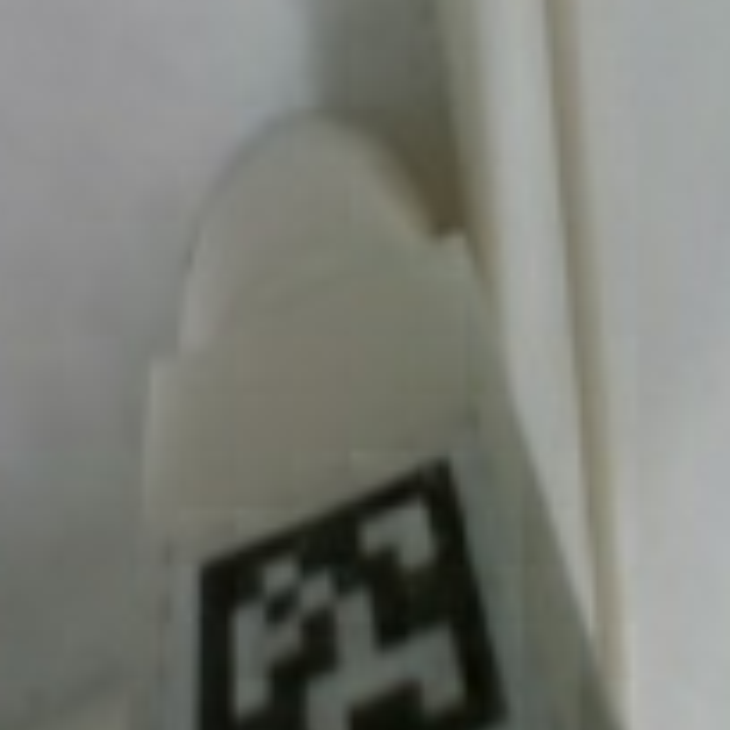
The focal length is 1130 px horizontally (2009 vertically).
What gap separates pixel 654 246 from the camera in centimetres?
11.3

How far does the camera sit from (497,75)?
0.347 ft

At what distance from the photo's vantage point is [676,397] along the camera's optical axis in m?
0.118

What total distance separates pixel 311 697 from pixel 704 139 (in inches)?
2.15

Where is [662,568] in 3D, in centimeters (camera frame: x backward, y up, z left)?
(-12.2, -1.2, -3.2)

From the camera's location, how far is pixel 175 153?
130 mm

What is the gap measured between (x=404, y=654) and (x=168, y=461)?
0.097 ft

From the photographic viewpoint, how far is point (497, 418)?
9.4 centimetres

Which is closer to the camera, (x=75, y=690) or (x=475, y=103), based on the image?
(x=475, y=103)

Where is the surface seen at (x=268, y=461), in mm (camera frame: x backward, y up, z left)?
(-98, -5, 8)

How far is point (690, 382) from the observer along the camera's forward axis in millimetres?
118

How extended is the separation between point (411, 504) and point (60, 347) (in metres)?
0.059

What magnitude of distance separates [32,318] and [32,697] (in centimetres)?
2.9

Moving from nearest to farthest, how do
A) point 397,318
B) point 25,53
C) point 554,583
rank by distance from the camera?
point 554,583 → point 397,318 → point 25,53

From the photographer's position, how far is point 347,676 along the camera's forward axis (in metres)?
0.082

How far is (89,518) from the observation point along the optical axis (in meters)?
0.138

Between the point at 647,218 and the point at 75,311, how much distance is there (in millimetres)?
65

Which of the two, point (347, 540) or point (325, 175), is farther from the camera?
point (325, 175)

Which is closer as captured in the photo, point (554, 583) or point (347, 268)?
point (554, 583)

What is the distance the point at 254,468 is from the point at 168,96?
4.0cm

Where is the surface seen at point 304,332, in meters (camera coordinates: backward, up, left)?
(-0.107, 0.002, 0.006)

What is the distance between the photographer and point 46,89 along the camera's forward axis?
0.414 feet

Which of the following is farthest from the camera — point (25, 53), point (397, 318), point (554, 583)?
point (25, 53)
